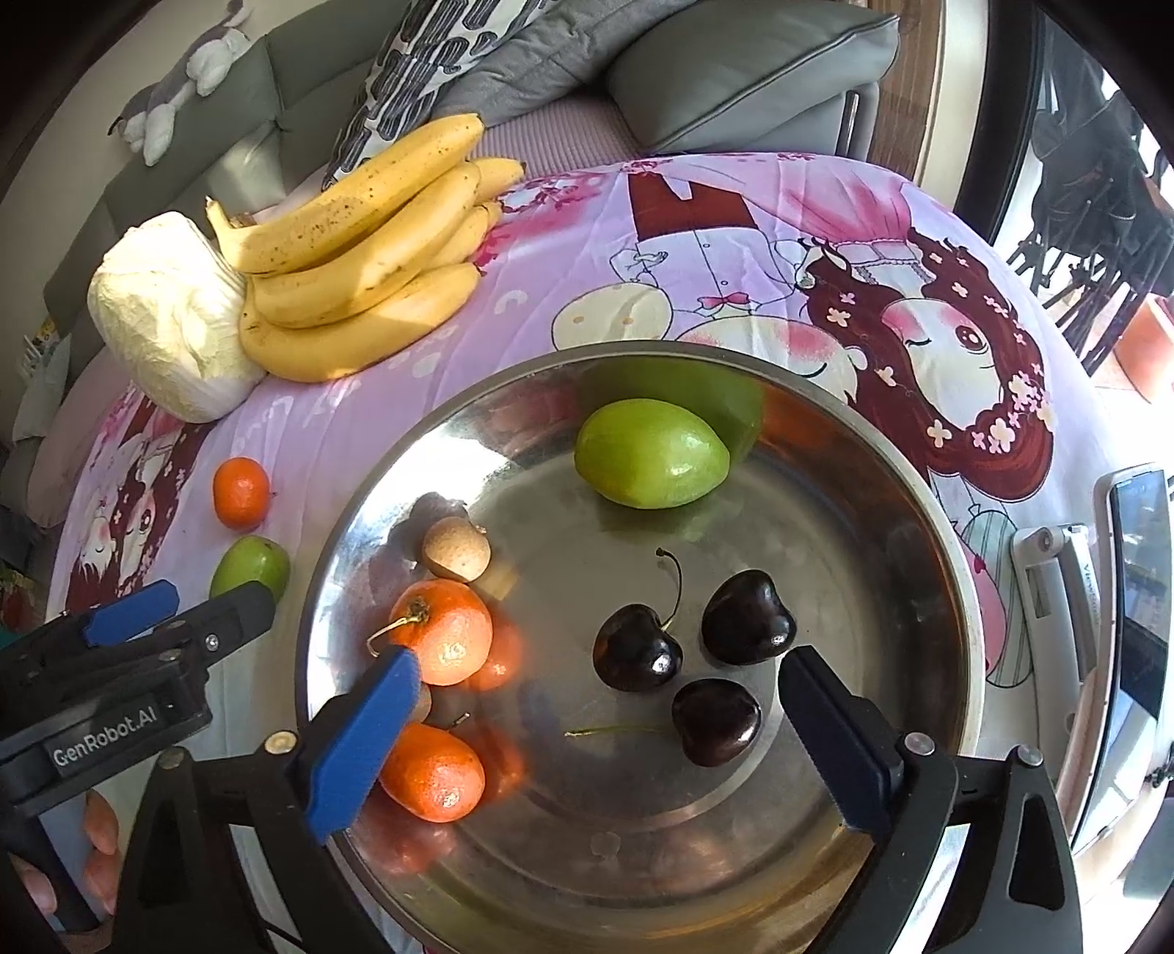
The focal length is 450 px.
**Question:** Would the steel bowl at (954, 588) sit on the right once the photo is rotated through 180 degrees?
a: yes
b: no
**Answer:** b

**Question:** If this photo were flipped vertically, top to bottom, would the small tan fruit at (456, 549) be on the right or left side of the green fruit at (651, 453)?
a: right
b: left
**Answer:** b

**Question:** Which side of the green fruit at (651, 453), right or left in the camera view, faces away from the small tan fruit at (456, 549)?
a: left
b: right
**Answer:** b

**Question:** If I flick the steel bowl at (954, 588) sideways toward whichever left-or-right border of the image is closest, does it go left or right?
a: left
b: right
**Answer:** b

